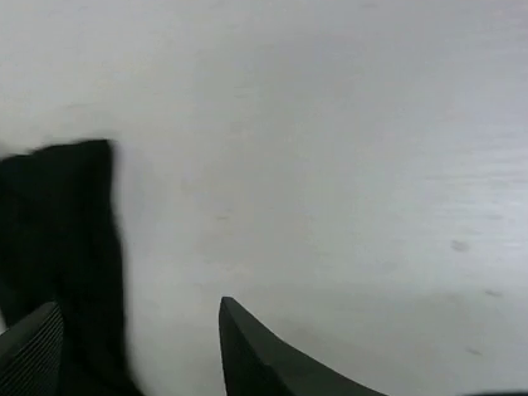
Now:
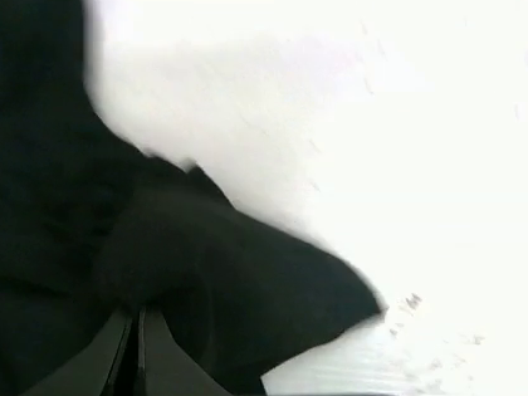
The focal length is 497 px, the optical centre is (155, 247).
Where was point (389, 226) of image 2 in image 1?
out of view
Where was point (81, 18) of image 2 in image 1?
[104, 219]
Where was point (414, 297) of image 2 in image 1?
out of view
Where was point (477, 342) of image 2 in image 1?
out of view
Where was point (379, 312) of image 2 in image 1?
out of view
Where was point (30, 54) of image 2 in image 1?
[55, 267]
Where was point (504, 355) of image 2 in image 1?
out of view
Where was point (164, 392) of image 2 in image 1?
on the gripper
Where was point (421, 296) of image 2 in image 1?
out of view
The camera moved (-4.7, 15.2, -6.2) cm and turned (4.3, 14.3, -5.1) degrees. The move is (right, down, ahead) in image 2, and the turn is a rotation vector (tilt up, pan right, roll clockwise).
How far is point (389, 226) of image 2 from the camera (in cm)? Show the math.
Same point in image 1: out of view, so can't triangulate
Estimated depth ≈ 25.1 cm
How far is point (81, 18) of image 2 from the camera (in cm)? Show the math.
Same point in image 1: (104, 219)
Lens distortion: small
Without the rotation = (104, 219) rotated by (-4.3, -14.3, 5.1) degrees = (-26, 245)
Shift in y = 245 - 18 = 227 px
Pixels from centre = 245 - 247 = -2 px
Depth = (focal length × move down - pixels from centre × move ahead) / shift = (497 × 15.2 - (-2) × (-6.2)) / 227 = (7554.4 - 12.4) / 227 = 7542 / 227 = 33.2 cm
